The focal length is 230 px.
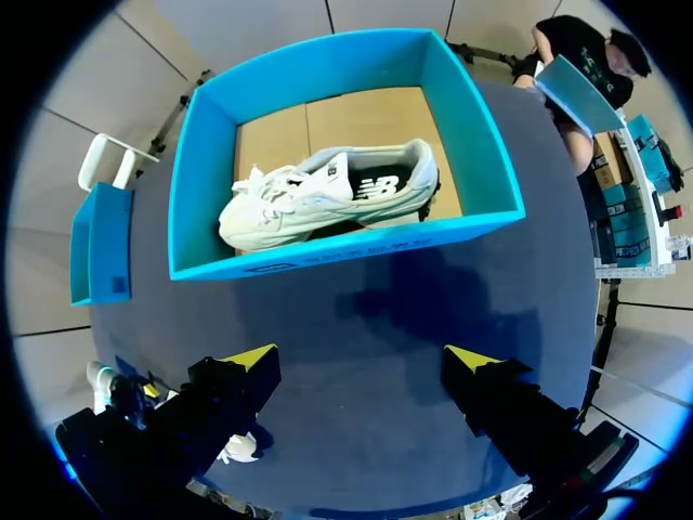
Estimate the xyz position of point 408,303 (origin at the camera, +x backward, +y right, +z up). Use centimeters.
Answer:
(-30.8, 6.5, -5.2)

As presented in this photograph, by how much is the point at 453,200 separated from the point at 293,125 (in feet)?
0.95

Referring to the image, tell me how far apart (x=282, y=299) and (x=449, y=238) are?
0.803ft

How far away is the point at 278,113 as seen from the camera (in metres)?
0.33

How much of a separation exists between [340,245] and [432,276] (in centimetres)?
17.6

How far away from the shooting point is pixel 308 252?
0.600ft

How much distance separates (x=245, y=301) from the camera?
1.070ft

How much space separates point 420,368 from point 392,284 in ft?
0.44

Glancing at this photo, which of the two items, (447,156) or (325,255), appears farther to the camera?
(447,156)

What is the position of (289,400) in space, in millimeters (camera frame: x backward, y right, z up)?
(-317, -118, -221)

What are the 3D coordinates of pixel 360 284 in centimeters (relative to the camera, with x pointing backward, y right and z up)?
(-31.3, -0.2, -2.5)

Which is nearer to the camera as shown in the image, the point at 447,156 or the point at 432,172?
the point at 432,172

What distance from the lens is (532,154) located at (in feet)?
0.97

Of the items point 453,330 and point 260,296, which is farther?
point 260,296

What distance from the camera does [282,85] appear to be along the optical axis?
0.27m

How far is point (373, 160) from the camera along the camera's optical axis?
245 mm

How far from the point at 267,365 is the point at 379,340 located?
23.4 centimetres

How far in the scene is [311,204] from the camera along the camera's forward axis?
20.8cm

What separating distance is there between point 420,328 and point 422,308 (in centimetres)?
3.0

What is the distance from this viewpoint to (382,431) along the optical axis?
0.995 feet

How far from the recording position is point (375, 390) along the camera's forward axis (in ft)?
1.01
